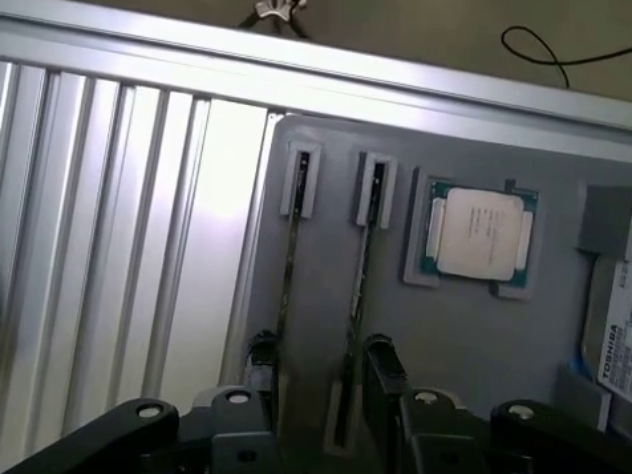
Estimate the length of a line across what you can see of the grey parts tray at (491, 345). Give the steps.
Real size: about 16.8 cm
Edges: (254, 271), (583, 315)
Size in the image = sqrt((583 - 254)^2 + (315 - 271)^2) = 332 px
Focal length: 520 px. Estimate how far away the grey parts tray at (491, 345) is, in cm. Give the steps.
Distance = focal length * real size / size in the image = 520 * 16.8 / 332 = 26.3 cm
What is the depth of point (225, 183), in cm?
27.1
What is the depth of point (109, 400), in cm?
27.4
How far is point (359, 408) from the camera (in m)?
0.249
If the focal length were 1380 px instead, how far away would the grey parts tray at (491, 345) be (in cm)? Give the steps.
Distance = focal length * real size / size in the image = 1380 * 16.8 / 332 = 69.8 cm
